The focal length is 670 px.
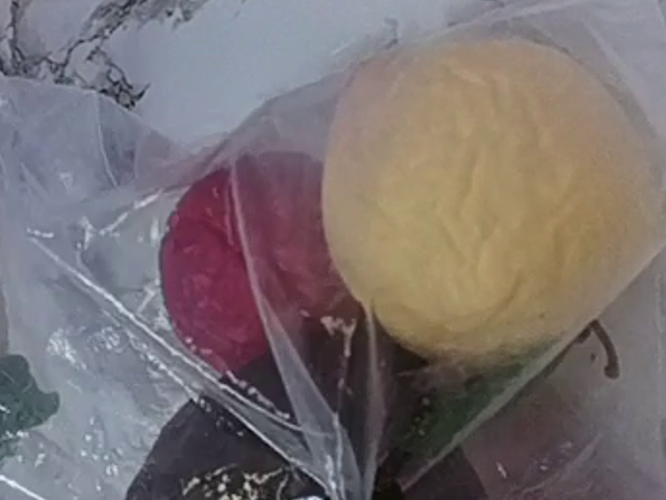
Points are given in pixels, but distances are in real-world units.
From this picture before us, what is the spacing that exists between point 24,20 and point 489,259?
42.4 cm

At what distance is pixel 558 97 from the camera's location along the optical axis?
5.01 inches

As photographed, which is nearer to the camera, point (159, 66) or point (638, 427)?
point (638, 427)

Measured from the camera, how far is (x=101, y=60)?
344 millimetres

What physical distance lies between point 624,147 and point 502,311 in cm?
4.4

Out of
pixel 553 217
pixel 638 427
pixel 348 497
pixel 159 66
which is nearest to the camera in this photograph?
pixel 348 497

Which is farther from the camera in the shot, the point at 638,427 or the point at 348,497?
the point at 638,427

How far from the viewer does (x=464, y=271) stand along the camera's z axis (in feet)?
0.40

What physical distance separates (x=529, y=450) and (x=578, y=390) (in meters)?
0.02

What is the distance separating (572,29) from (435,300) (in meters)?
0.10

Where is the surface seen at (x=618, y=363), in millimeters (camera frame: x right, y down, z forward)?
(76, 32, 166)

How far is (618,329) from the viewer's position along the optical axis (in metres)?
0.17

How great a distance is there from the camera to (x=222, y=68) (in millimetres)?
276

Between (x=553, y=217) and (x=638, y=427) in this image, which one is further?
(x=638, y=427)

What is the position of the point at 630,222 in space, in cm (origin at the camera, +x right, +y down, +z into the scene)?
(6.2, -0.5, 13.0)

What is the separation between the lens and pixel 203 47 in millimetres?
284

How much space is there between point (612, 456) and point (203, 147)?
7.90 inches

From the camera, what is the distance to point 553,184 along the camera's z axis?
0.12 m

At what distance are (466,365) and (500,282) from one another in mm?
19

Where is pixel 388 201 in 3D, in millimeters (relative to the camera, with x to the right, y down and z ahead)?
(11, -9, 129)

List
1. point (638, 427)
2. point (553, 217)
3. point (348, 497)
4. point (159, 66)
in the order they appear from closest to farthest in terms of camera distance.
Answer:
point (348, 497), point (553, 217), point (638, 427), point (159, 66)

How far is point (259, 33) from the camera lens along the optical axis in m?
0.26

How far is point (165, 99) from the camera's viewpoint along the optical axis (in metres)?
0.30
